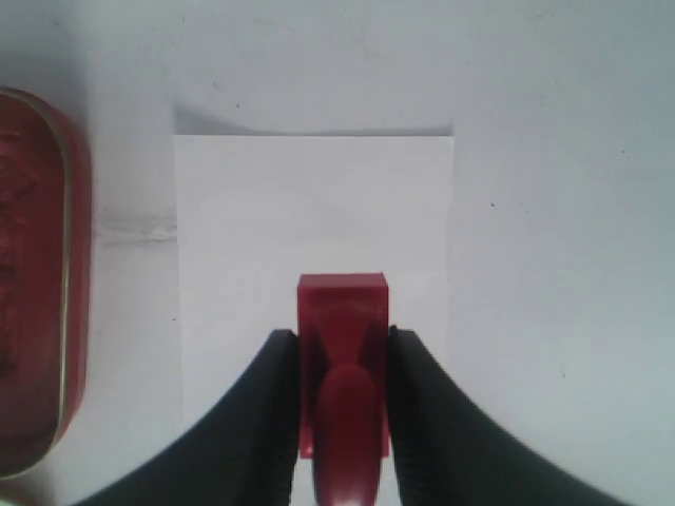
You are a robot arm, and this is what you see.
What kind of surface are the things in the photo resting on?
A pale, whitish flat surface
Compared with point <291, 451>, is point <638, 24> closer to the camera?
No.
How far is point <666, 402> from where the picture was taken, in mm? Answer in a sentence.
It's roughly 218 mm from the lens.
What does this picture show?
A gripper with dark fingers holds a red object above a square white sheet, with a red container with rounded corners at the left edge.
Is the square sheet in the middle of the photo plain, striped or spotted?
Plain
How far does the point at pixel <340, 306> lie from the point of view of this shot, in mm? Answer in a sentence.
The point at pixel <340, 306> sits about 113 mm away.
